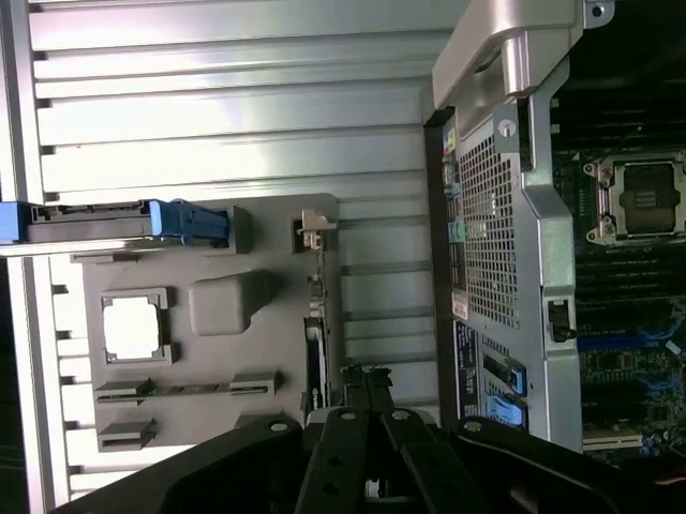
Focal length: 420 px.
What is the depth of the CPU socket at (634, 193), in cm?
34.4
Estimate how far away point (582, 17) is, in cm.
19.6
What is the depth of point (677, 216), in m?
0.34
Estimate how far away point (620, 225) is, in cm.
34.2
